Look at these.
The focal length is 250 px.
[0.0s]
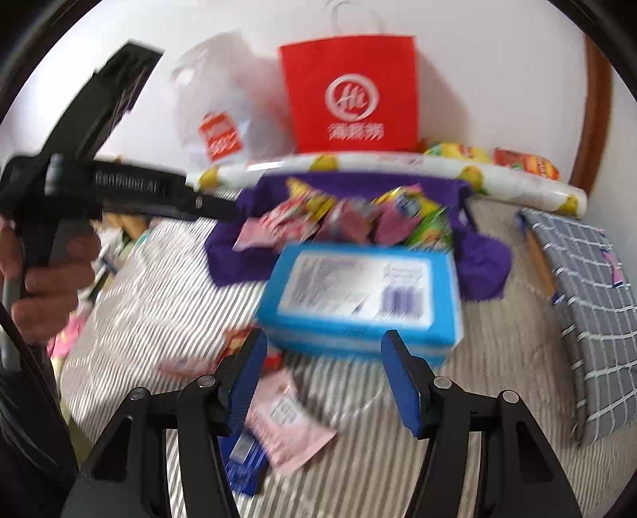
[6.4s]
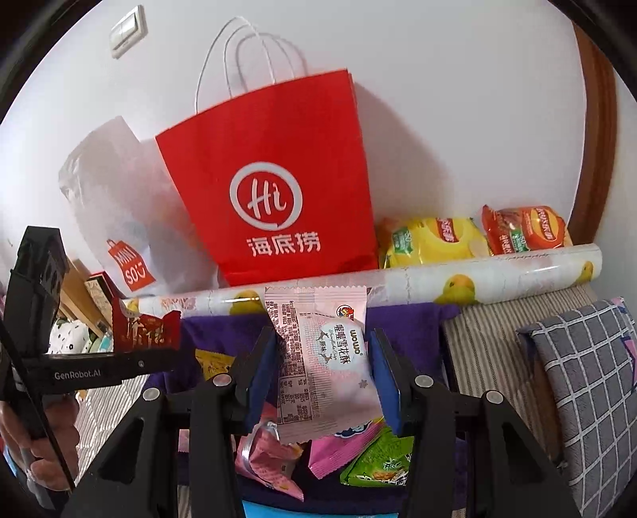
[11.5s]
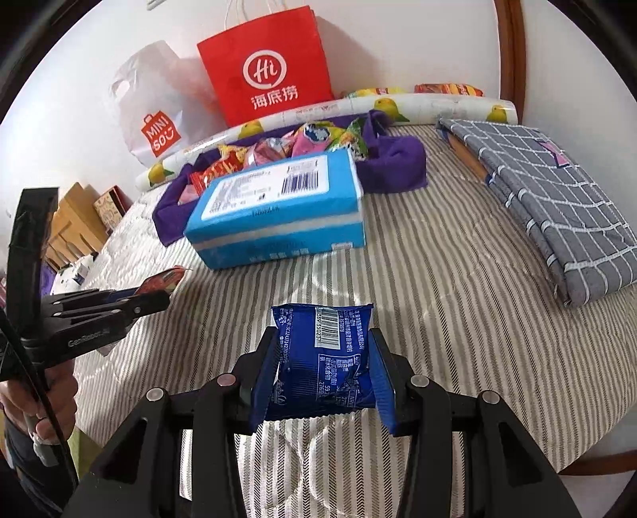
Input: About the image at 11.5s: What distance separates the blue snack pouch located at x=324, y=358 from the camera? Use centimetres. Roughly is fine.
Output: ~10 cm.
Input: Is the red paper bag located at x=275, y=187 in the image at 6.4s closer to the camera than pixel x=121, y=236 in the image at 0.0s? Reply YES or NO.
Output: YES.
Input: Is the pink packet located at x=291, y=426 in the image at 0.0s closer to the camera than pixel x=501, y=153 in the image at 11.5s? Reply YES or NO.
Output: YES.
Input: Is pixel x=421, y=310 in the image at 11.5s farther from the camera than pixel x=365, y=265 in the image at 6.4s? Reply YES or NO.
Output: NO.
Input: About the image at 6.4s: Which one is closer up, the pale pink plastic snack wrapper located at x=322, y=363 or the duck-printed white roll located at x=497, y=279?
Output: The pale pink plastic snack wrapper.
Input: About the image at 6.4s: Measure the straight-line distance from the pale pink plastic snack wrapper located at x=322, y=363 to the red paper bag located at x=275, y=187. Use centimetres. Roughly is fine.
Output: ~20 cm.
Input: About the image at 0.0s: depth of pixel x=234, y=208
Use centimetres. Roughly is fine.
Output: ~17 cm.
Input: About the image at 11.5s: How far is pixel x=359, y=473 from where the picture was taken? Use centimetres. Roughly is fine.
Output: ~11 cm.
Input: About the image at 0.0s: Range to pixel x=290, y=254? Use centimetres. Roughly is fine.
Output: ~22 cm.
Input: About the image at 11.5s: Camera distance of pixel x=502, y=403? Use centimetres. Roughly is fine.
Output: ~6 cm.
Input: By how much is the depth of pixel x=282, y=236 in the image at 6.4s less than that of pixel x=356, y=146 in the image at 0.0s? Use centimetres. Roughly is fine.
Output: 11 cm.
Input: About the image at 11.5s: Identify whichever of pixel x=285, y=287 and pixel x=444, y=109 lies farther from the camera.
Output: Pixel x=444, y=109.
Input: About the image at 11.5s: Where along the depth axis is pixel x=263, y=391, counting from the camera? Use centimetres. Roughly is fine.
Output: ~8 cm.
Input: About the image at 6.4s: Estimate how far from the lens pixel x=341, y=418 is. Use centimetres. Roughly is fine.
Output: ~10 cm.
